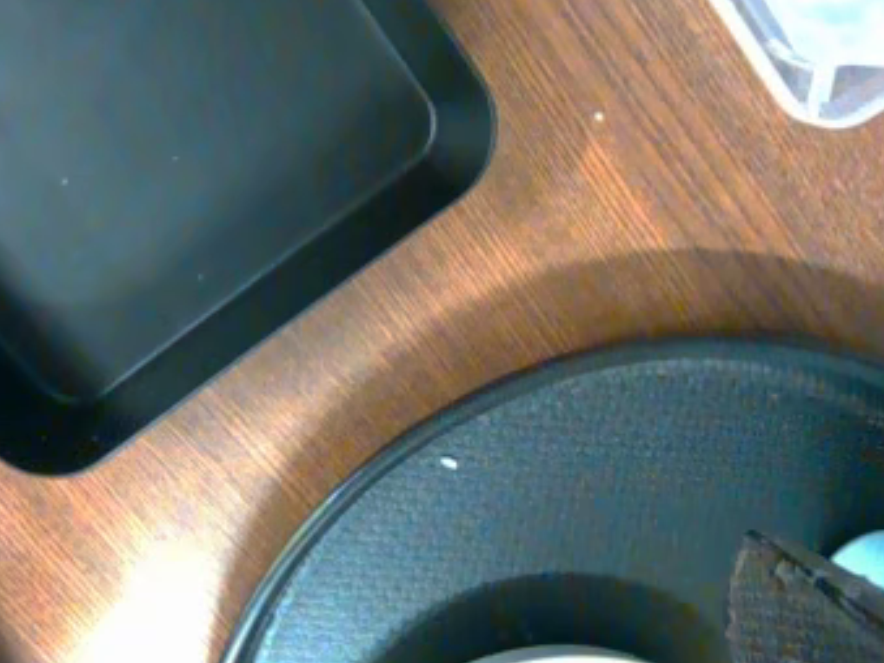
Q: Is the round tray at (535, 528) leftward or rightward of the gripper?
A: right
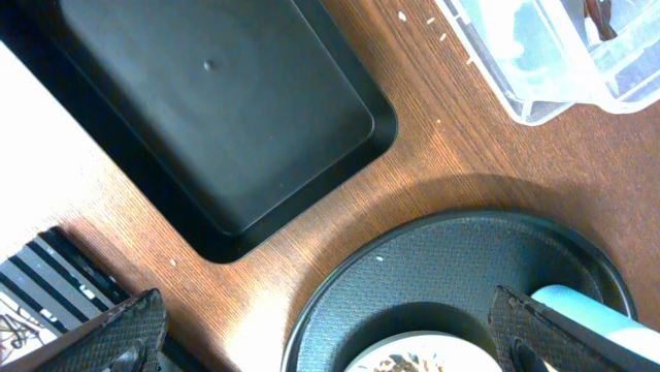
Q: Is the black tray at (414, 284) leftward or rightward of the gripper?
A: right
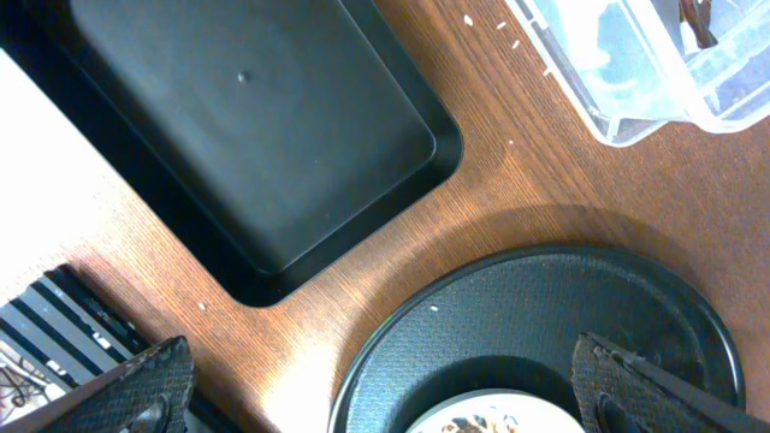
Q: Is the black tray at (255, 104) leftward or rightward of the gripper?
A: left
